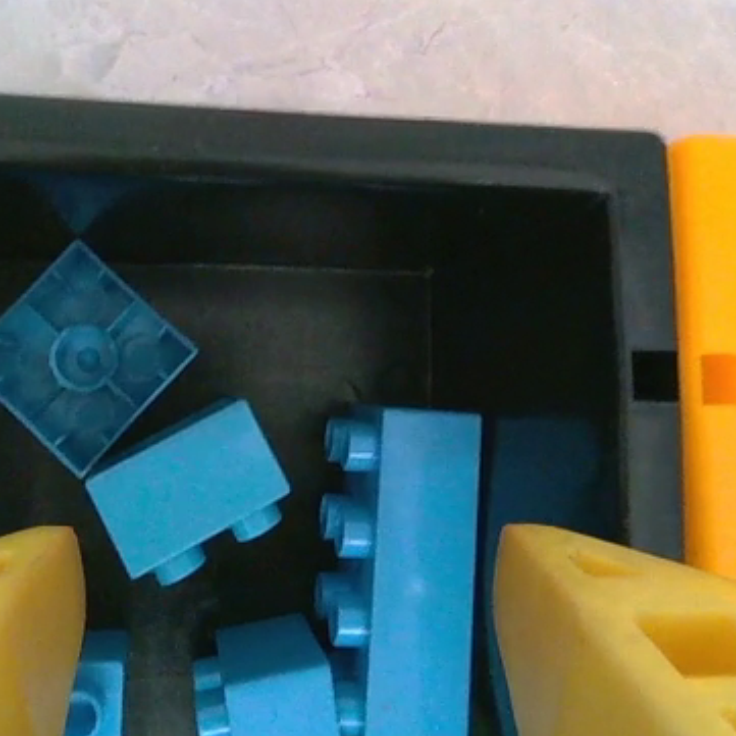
<question>Suppose a robot drags the blue lego at x=78, y=355 a little to the right. Relative to the image, is that toward the centre or away from the centre?
[A] away from the centre
[B] toward the centre</question>
<answer>B</answer>
<question>Suppose the photo is turned upside down. Does the blue lego at x=78, y=355 end up nearer the top than the small blue brick at x=86, y=724?
[A] yes
[B] no</question>
<answer>B</answer>
